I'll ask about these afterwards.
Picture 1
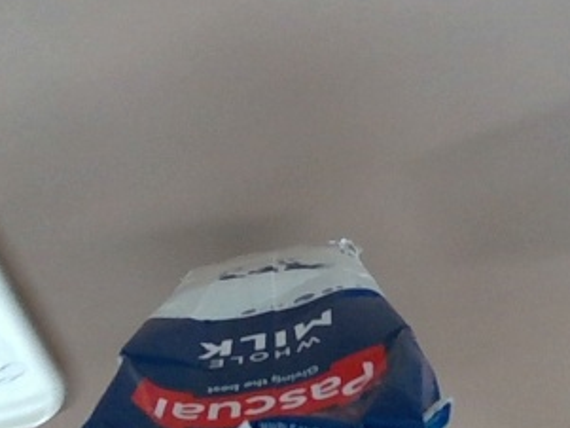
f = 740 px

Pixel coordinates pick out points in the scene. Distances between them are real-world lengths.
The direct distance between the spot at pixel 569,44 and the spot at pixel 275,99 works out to 165 mm.
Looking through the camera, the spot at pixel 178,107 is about 443 mm away.
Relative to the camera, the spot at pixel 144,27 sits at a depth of 428 mm.
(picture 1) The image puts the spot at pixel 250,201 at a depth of 459 mm.
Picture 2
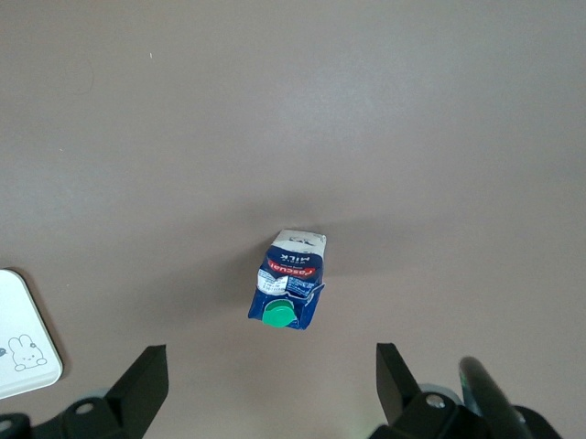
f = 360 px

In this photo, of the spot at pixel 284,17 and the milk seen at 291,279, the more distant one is the spot at pixel 284,17.
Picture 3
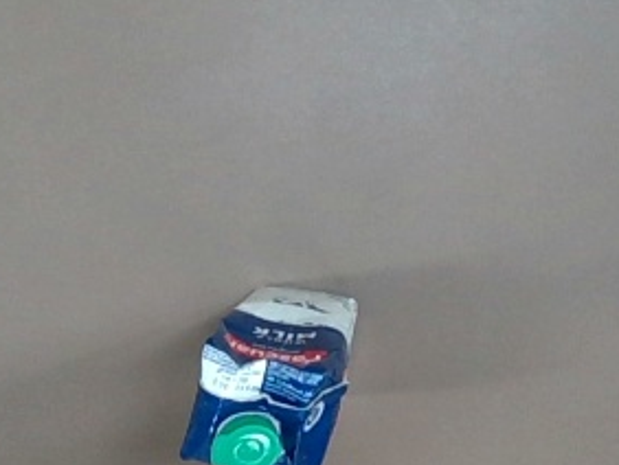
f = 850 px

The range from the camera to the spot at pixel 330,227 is 608 mm.
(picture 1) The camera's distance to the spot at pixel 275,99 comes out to 434 mm.
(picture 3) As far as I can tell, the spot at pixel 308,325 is 491 mm from the camera.
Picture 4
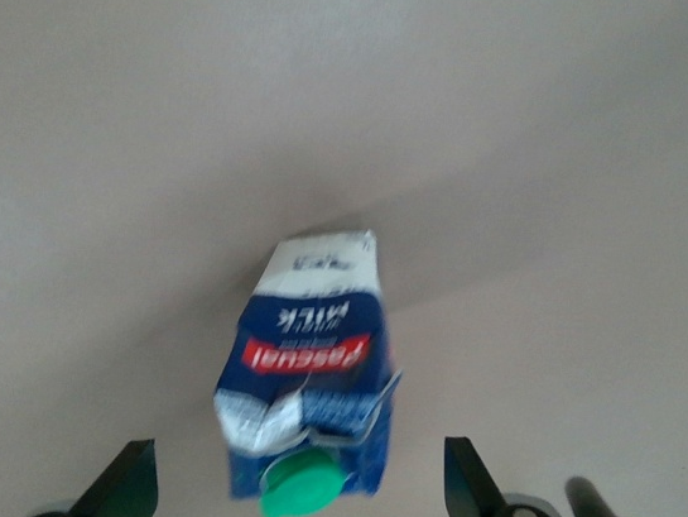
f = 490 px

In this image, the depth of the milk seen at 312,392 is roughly 185 mm.
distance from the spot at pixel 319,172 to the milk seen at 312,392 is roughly 204 mm
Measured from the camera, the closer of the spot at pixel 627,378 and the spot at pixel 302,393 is the spot at pixel 302,393.
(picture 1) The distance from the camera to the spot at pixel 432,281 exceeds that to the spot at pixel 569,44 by 61 mm.
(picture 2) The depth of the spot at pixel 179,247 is 578 mm.
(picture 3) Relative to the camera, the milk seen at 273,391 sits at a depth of 414 mm.
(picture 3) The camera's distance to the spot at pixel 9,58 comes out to 598 mm.
